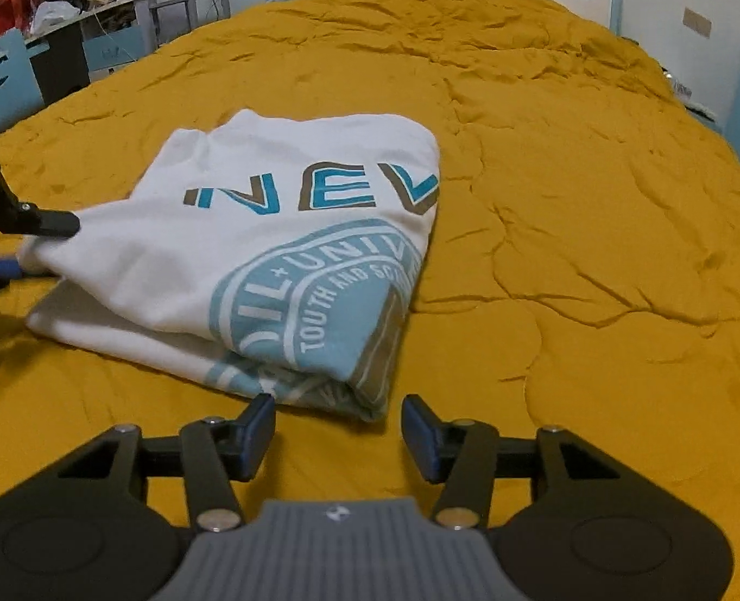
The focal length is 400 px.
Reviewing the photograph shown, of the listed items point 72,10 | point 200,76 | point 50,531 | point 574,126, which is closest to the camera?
point 50,531

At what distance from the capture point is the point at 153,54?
723 millimetres

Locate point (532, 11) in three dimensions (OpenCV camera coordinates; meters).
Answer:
(0.557, -0.955, 1.006)

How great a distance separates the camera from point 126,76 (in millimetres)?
651

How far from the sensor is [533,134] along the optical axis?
17.74 inches

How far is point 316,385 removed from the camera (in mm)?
178

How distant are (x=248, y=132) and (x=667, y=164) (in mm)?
557

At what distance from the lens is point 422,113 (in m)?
0.488

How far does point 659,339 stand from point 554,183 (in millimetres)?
199

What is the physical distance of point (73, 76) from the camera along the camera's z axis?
140.9 centimetres

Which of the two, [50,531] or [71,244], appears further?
[71,244]

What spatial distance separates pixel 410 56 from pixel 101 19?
5.379ft

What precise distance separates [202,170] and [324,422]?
0.841ft

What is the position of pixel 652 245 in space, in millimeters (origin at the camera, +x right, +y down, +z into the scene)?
(257, -50, 299)

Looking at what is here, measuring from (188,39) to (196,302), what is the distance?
0.935 meters

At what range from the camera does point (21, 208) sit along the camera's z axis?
17.0cm

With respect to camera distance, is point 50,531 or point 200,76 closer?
point 50,531

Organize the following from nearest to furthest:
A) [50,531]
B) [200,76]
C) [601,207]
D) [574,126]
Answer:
[50,531] → [601,207] → [574,126] → [200,76]

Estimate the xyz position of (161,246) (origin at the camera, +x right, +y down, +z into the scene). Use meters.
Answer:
(-0.109, -0.029, 0.191)

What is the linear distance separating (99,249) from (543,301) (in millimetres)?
275

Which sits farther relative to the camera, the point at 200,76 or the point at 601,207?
the point at 200,76

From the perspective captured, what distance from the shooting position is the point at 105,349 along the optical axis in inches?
7.73

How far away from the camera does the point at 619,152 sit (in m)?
0.442
